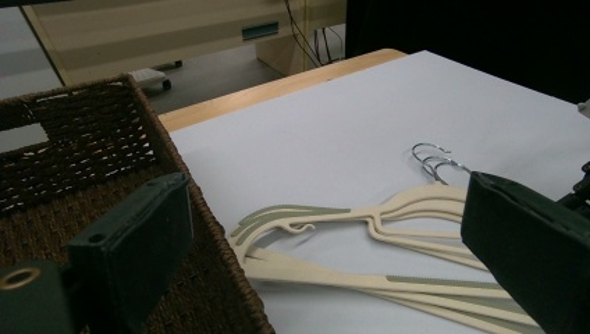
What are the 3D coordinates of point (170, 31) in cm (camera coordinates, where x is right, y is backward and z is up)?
(-54.7, -131.4, 59.5)

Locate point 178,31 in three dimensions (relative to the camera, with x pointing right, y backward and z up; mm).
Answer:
(-517, -1333, 603)

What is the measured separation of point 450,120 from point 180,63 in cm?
204.0

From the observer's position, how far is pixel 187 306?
24.5 centimetres

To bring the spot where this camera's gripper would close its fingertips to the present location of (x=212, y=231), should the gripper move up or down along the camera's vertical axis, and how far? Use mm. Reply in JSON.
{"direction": "down", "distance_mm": 26}

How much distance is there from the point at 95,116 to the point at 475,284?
407 millimetres

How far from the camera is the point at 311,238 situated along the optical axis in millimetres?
302

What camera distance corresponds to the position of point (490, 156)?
1.309ft

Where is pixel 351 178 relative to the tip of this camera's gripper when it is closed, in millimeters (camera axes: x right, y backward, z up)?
(58, -253, -7)

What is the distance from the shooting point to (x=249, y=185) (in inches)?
14.12

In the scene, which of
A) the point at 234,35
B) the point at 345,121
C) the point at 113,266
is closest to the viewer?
the point at 113,266

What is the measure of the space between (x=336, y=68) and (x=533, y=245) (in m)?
0.631

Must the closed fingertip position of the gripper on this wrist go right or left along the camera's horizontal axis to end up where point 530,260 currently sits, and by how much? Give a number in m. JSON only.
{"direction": "right", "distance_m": 0.046}

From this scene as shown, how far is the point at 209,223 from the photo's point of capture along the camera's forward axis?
0.527ft

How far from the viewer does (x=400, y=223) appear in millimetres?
316

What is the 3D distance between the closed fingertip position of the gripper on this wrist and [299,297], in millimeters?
176

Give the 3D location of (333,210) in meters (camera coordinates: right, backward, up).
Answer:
(0.041, -0.325, -0.047)

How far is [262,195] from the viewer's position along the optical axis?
347mm

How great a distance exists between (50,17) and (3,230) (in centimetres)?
112.7

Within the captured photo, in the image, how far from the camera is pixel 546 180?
0.363 metres

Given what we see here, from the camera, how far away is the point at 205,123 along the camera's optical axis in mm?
464

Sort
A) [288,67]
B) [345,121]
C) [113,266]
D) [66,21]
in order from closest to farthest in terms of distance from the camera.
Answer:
[113,266]
[345,121]
[66,21]
[288,67]

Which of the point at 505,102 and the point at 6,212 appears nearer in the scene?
the point at 6,212

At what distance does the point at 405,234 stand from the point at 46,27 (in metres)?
1.385

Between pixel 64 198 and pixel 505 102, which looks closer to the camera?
pixel 64 198

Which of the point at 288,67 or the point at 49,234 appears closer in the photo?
the point at 49,234

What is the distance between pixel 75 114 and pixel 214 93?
5.099 feet
